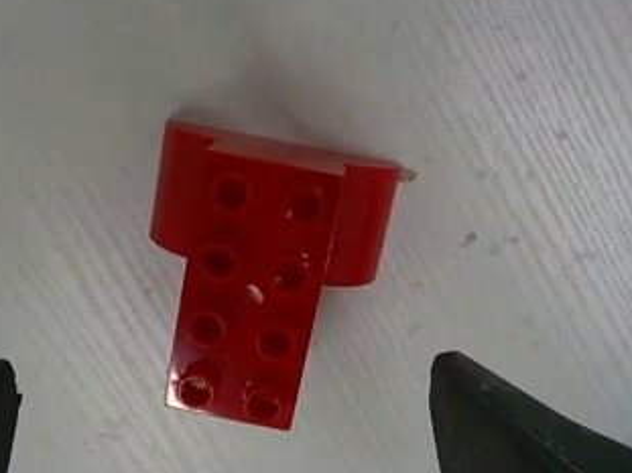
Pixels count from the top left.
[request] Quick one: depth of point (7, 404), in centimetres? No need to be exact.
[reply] Somewhere near 14 centimetres.
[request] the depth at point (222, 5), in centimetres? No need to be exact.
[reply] Around 20 centimetres.
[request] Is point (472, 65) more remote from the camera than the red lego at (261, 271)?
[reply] Yes
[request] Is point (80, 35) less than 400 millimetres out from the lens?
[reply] Yes
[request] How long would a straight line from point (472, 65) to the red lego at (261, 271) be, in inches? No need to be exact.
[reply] Somewhere around 3 inches.
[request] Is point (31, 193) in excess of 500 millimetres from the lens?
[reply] No
